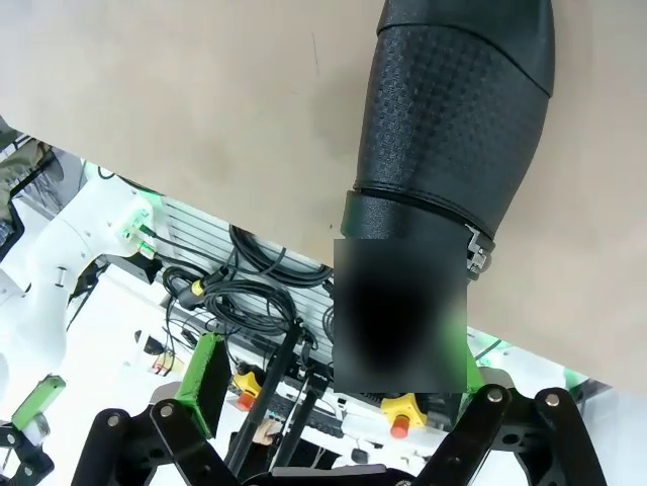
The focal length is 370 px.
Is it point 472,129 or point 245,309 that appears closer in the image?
point 472,129

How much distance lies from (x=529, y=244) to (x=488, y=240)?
0.089 m

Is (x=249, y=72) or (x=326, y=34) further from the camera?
(x=249, y=72)

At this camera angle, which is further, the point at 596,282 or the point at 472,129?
the point at 596,282

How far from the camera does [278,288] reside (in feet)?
2.211

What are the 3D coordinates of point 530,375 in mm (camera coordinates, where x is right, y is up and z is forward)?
(315, -185, 477)

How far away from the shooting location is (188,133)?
0.928ft

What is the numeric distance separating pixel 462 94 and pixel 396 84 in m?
0.029

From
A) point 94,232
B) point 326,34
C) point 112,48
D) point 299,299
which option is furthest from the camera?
point 299,299

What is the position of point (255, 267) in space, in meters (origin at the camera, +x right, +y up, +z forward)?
(-0.122, -0.025, 0.646)

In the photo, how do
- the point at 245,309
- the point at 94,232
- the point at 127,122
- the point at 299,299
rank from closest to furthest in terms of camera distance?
the point at 127,122
the point at 94,232
the point at 299,299
the point at 245,309

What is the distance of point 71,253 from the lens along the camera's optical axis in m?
0.519

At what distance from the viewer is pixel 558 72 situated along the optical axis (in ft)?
0.477

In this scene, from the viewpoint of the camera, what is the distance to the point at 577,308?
0.808ft

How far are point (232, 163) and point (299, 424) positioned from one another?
26.06 inches

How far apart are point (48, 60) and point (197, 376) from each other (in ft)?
1.315

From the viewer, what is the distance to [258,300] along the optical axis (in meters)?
0.731

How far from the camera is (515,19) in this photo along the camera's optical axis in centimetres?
11.8

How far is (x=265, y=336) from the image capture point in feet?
2.672

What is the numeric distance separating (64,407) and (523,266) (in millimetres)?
2511

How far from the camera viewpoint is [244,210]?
1.069 feet

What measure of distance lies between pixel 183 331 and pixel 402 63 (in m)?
0.891

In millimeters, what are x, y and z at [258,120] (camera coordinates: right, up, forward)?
(-47, 95, 249)
